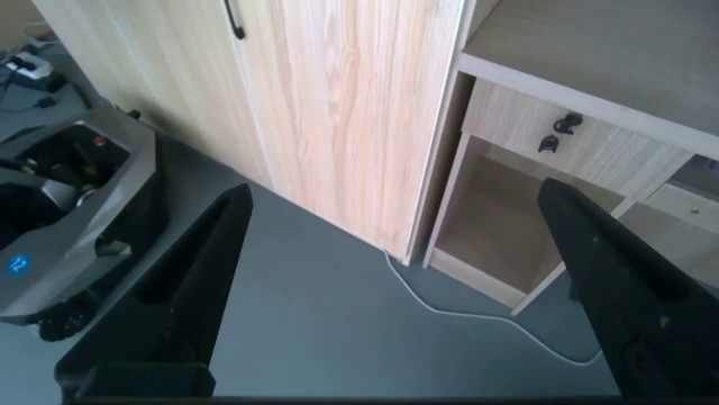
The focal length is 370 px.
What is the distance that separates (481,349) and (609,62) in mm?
692

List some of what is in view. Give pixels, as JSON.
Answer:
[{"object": "cable", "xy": [482, 316]}]

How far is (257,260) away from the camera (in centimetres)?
102.2

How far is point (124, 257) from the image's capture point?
2.927 feet

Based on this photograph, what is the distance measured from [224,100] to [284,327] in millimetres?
560

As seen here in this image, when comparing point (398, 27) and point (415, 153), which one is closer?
point (398, 27)

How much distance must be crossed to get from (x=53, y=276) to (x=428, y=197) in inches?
31.94

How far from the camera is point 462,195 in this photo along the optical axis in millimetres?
954

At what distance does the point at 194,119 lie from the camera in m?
0.959

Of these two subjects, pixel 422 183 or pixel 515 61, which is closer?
pixel 515 61

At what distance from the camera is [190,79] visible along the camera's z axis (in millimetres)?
835

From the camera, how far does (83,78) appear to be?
4.277 ft

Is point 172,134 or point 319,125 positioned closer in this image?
point 319,125

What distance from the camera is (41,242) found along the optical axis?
2.598 feet

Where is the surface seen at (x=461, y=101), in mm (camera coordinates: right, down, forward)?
(153, -174, 598)

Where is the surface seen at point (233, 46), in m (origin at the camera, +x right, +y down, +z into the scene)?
(-0.249, -0.304, 0.686)

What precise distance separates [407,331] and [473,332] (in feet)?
0.553

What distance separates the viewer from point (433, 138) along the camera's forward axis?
62.6cm
